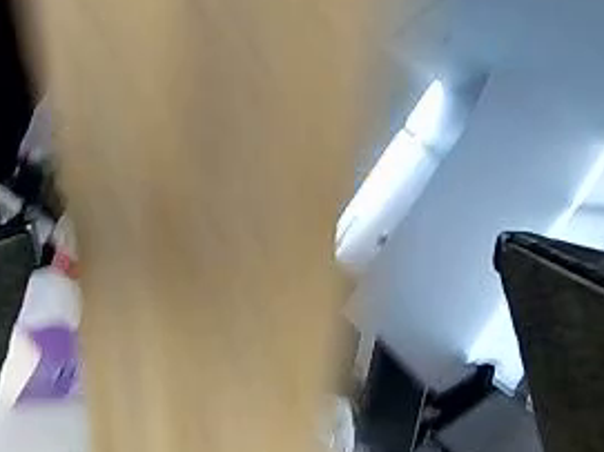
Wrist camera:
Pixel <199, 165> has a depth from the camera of 9 centimetres.
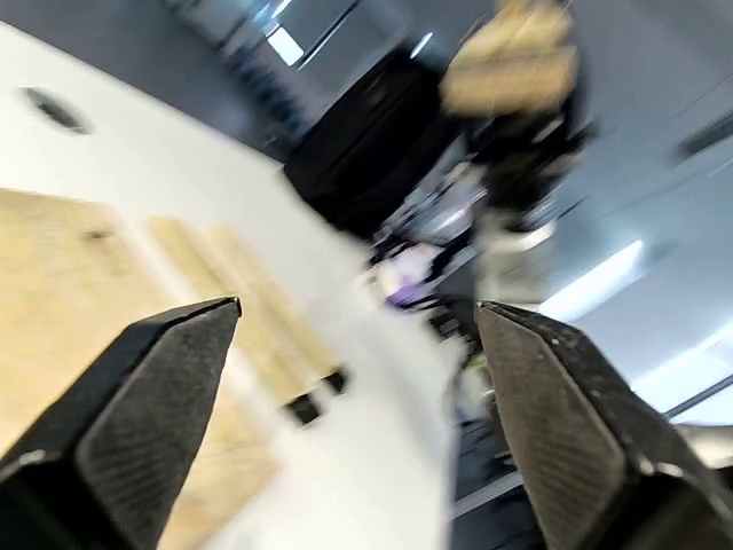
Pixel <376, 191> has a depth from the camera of 87 centimetres.
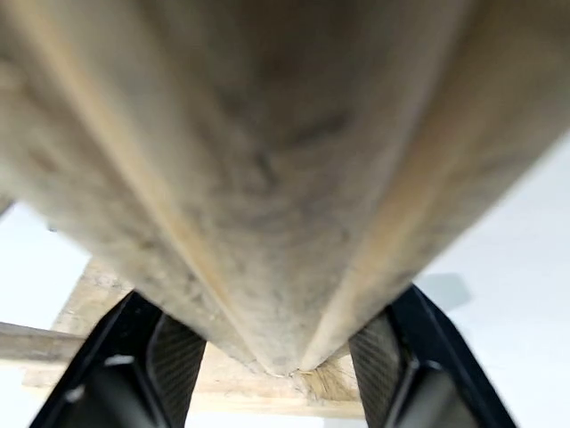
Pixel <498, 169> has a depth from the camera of 4 centimetres.
